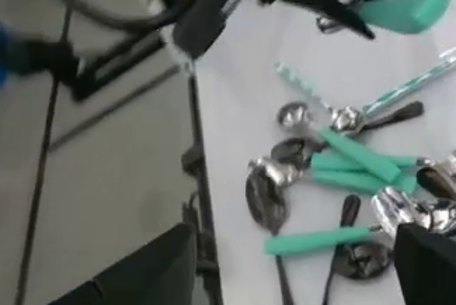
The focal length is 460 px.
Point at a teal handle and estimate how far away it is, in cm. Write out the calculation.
Pixel: (281, 245)
Edges: (265, 247), (371, 233)
Apparent span = √((371 - 265)² + (247 - 233)²) = 107 px
Actual span ≈ 11.0 cm
Depth = focal length × actual span / apparent span = 460 × 11.0 / 107 = 47.3 cm
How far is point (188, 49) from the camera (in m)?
0.267
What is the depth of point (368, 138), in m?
0.490
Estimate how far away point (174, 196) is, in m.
1.841
